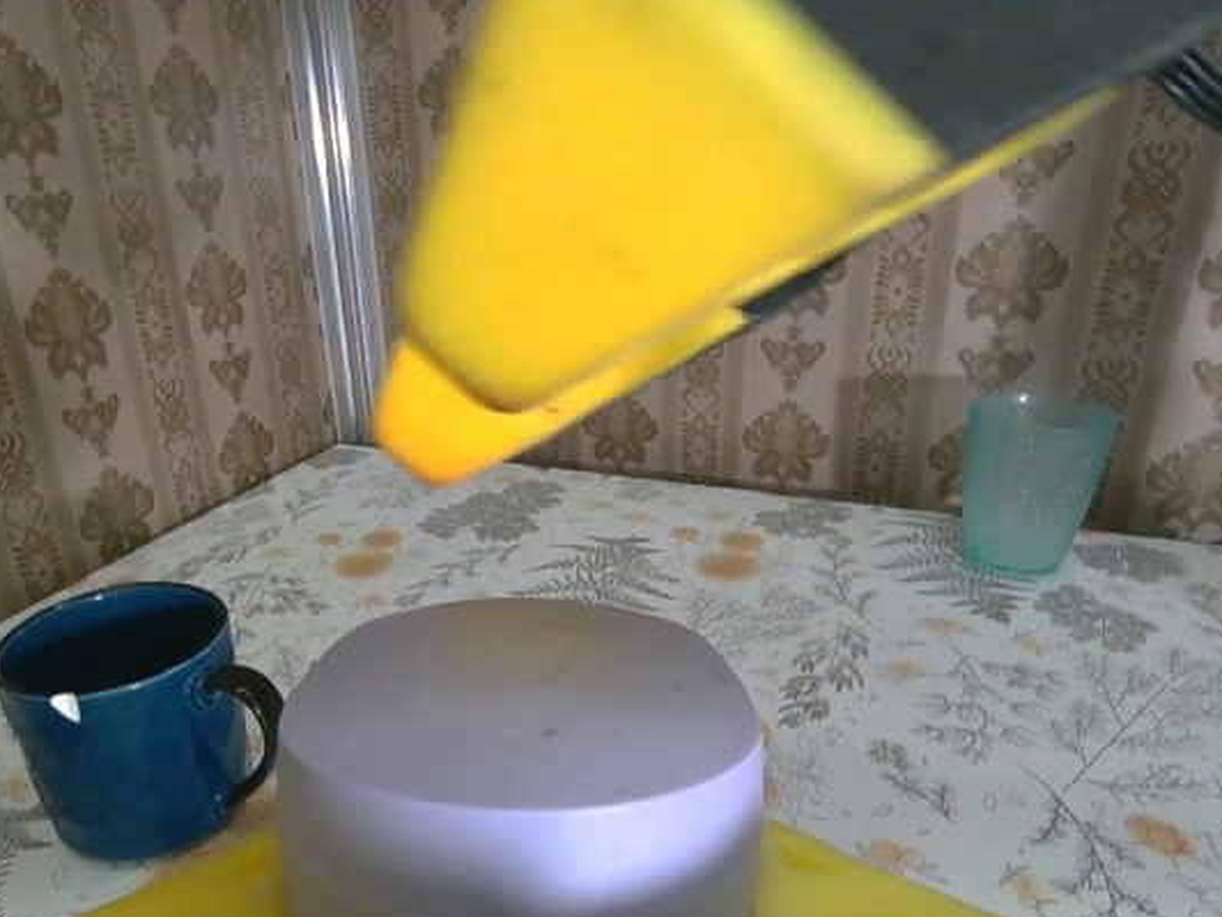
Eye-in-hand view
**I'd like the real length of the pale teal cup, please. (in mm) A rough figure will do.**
Best guess, 112mm.

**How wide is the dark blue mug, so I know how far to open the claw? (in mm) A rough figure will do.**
The dark blue mug: about 94mm.

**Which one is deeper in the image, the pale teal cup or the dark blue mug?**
The pale teal cup is further away.

